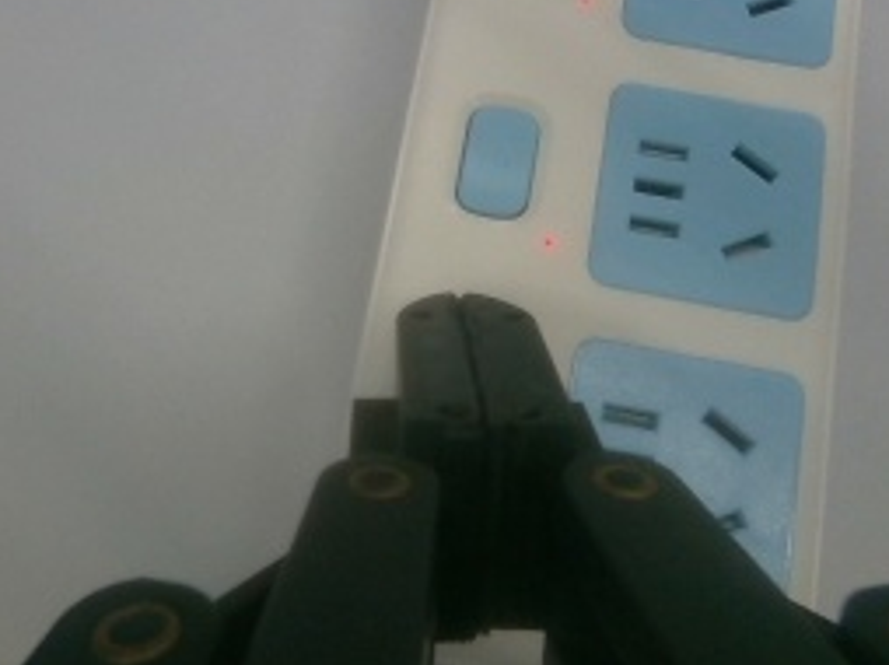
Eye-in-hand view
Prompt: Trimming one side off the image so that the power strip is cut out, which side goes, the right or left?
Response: right

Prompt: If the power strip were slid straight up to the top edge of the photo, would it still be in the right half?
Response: yes

